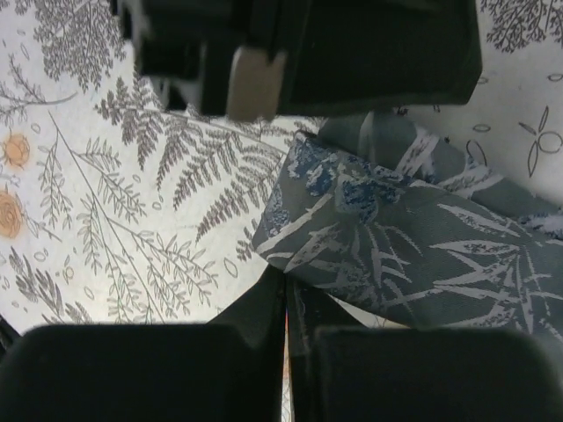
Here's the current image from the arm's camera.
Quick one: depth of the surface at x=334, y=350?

3.2 cm

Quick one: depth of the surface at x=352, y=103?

8.2 cm

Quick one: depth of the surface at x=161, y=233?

17.9 cm

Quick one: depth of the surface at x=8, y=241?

22.4 cm

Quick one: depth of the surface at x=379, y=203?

11.4 cm

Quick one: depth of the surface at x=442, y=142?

11.7 cm

